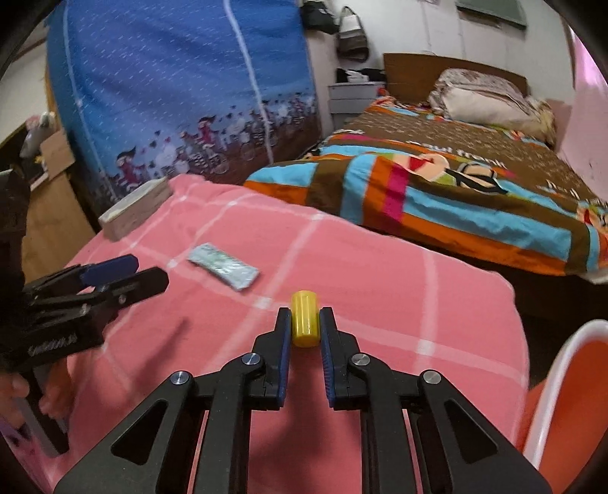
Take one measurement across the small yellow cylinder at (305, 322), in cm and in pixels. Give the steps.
True size: about 3.1 cm
Endpoints: (303, 290), (307, 348)
Size in pixels = sqrt((307 - 303)^2 + (348 - 290)^2) = 58 px
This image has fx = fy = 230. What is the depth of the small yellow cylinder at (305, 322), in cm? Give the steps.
Depth = focal length * true size / size in pixels = 230 * 3.1 / 58 = 12.3 cm
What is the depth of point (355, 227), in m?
0.205
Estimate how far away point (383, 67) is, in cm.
159.3
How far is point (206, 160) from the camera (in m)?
0.848
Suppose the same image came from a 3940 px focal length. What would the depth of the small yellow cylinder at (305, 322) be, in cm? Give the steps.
Depth = focal length * true size / size in pixels = 3940 * 3.1 / 58 = 210.6 cm
